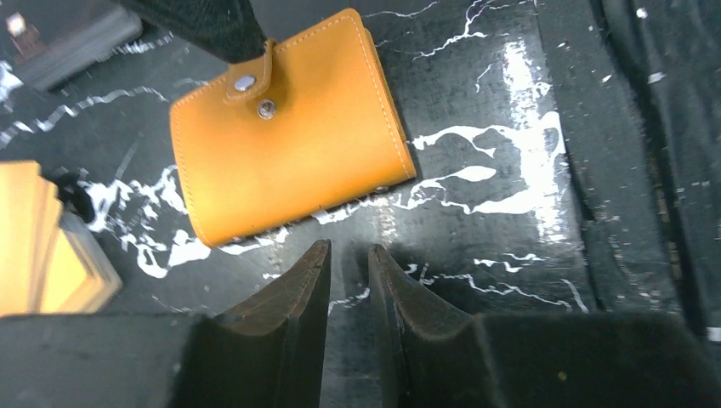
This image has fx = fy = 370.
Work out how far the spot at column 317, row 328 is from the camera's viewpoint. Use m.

0.109 metres.

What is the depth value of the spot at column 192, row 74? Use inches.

7.9 inches.

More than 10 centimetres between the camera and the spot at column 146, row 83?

Yes.

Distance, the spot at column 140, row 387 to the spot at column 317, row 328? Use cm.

8.3 centimetres.

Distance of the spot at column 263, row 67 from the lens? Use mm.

150 millimetres.

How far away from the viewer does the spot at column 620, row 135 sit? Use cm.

14.7 centimetres.

